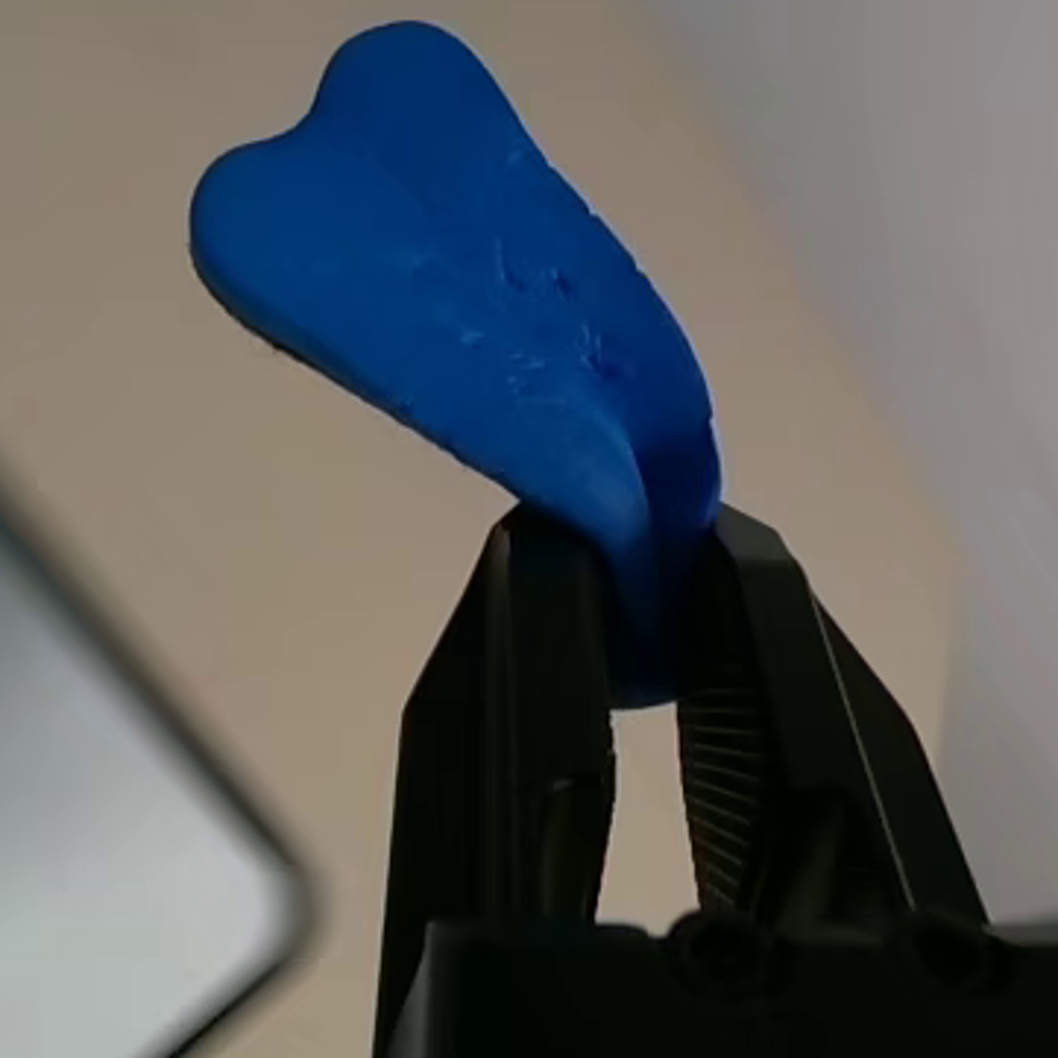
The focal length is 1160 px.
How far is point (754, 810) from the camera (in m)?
0.094
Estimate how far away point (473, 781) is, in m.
0.084
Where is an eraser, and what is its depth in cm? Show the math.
Position in the image: (470, 312)
Endpoints: (296, 127), (704, 535)
Size in pixels = √((704 - 296)² + (535 - 127)²) = 577 px
True size ≈ 5.9 cm
Depth = focal length · true size / size in pixels = 1160 · 5.9 / 577 = 11.9 cm
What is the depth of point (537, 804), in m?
0.082
